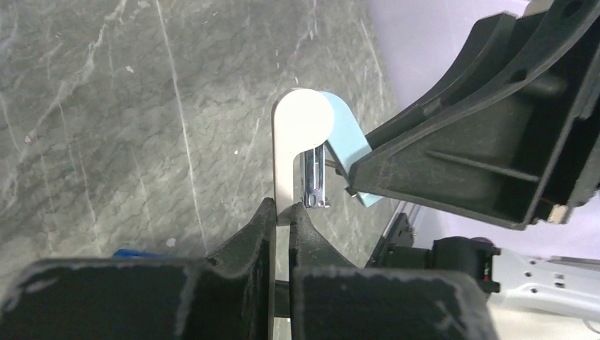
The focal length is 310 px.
Q1. How far into the scene is the staples at (314, 180), counting from the camera?
A1. It's roughly 14.1 cm from the lens.

Q2. How far into the scene is point (409, 140), counting from the camera?
A2. It's roughly 13.3 cm from the lens.

Q3. How far into the scene is point (385, 206), counting from the camera?
A3. It's roughly 51.4 cm from the lens.

Q4. How far into the scene is point (88, 61), counting from the camera?
A4. It's roughly 20.0 cm from the lens.

Q5. How far into the scene is point (428, 215), counting from the camera?
A5. It's roughly 65.8 cm from the lens.

